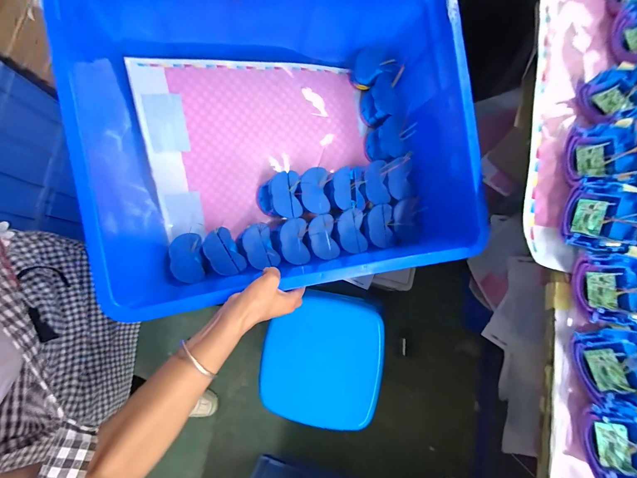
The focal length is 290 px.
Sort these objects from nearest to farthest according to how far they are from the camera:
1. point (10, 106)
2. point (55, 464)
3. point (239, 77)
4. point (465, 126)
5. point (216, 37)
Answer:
point (55, 464), point (465, 126), point (216, 37), point (239, 77), point (10, 106)

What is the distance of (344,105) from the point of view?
0.683 meters

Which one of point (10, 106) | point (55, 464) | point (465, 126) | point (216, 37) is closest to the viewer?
point (55, 464)

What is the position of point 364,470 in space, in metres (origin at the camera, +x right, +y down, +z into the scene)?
(0.162, 0.817, 1.029)

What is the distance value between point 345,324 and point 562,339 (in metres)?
0.403

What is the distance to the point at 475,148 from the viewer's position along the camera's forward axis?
481 mm

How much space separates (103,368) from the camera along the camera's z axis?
20.58 inches

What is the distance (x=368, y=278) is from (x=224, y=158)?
490 mm

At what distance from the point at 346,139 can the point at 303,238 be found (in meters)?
0.264

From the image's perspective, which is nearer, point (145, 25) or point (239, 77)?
point (145, 25)

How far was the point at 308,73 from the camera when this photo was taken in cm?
65.5

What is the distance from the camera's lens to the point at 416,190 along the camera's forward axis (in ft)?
2.135

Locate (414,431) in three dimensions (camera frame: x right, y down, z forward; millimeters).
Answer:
(349, 701, 1066)

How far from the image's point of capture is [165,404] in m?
0.309

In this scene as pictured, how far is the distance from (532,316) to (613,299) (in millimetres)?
225

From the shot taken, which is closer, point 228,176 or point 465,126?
point 465,126

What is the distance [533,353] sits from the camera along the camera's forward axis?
55.5 centimetres

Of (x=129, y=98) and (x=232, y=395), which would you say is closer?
(x=129, y=98)

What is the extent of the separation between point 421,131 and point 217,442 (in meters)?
1.204

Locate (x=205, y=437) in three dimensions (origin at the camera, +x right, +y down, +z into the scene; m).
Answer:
(-0.411, 0.718, 1.060)

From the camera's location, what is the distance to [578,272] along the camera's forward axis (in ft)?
1.207

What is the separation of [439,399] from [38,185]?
1641mm

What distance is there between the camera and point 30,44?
3.242 feet
